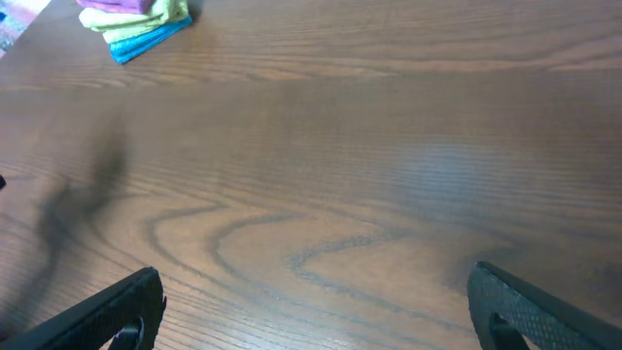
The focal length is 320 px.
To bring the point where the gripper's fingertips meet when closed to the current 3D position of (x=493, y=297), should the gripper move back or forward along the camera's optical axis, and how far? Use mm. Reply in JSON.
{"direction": "back", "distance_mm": 17}

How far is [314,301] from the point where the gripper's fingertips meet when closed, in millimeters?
192

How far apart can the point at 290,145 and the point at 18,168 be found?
481 mm

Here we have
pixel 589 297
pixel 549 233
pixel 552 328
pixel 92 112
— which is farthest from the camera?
pixel 92 112

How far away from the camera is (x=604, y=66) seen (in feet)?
0.934

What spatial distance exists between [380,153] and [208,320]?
0.755ft

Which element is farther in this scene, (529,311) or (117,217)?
(117,217)

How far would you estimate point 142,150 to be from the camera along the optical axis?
435mm

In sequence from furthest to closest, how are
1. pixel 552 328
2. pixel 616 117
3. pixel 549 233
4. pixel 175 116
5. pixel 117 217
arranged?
1. pixel 175 116
2. pixel 117 217
3. pixel 616 117
4. pixel 549 233
5. pixel 552 328

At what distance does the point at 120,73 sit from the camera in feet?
1.805

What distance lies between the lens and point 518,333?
0.217ft

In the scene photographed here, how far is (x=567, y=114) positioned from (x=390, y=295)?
0.223m

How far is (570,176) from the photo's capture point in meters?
0.253

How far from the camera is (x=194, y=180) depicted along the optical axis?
1.242ft

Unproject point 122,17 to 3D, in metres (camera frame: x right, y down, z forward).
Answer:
(-0.296, -0.248, 0.499)

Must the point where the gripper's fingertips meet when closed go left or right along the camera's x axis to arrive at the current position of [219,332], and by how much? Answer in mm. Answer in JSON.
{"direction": "left", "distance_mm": 81}

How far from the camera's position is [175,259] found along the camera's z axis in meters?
0.336

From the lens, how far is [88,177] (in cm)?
44.6

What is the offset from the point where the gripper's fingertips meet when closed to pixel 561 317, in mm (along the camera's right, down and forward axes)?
(50, -6, -33)

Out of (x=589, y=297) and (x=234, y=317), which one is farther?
(x=234, y=317)

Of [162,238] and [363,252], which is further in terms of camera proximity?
[162,238]

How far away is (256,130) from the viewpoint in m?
0.384

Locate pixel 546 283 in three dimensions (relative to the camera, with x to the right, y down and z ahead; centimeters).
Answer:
(17.3, 8.0, 22.6)

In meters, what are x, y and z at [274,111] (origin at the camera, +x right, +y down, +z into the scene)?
(-0.041, -0.077, 0.390)

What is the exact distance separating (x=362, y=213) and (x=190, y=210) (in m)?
0.198

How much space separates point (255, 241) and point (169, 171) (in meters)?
0.165

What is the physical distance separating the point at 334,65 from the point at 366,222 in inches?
8.19
